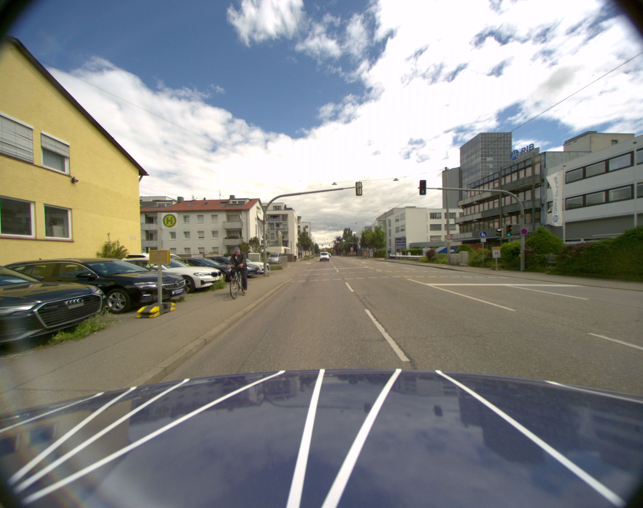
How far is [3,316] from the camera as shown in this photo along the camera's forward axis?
11.0 ft

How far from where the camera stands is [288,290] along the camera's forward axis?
36.3ft

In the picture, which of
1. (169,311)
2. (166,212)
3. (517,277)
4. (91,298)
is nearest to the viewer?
(91,298)

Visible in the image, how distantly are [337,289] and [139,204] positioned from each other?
52.3 feet

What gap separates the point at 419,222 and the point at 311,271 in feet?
194

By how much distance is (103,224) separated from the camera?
531 inches

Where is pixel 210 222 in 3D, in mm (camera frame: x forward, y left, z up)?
(37410, 18611, 5645)

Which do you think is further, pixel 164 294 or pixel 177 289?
pixel 177 289

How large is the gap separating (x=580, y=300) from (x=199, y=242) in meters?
42.0

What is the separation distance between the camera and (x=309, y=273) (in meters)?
19.2

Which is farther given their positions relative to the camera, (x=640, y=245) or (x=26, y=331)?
(x=640, y=245)

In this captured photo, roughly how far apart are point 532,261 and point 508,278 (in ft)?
8.49

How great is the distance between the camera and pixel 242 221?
37.4m

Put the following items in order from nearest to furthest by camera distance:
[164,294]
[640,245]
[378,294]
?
[164,294], [378,294], [640,245]

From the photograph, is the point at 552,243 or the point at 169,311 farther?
the point at 552,243

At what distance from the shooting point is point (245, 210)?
37.4 metres

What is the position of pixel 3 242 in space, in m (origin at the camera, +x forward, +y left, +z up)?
(9.08, 12.86, 0.55)

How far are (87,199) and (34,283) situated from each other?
10.9 metres

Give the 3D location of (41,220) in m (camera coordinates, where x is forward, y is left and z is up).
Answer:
(10.40, 12.94, 1.68)

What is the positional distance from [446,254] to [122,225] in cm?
3126

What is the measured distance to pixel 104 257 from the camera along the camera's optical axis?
13334 mm

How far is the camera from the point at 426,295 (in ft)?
28.1

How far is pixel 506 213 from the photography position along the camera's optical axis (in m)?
38.1
